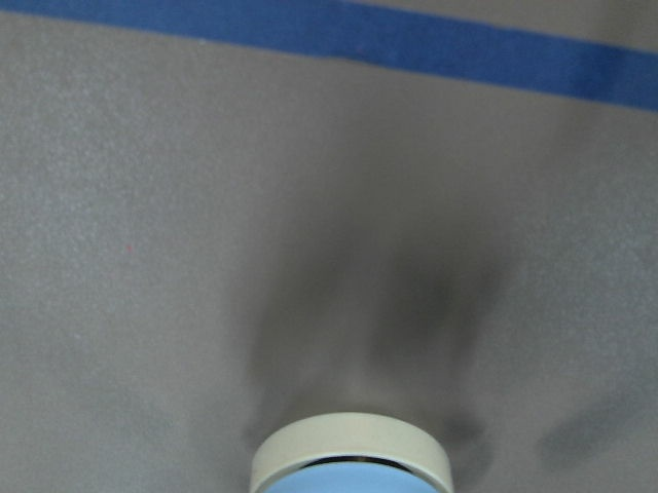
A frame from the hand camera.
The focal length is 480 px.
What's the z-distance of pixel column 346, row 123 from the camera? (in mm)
103 mm
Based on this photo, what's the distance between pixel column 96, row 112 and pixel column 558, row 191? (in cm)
10.5 cm
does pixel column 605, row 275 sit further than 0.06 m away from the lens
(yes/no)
Yes
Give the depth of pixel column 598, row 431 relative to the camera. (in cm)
15.9 cm
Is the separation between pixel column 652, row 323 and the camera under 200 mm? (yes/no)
Yes
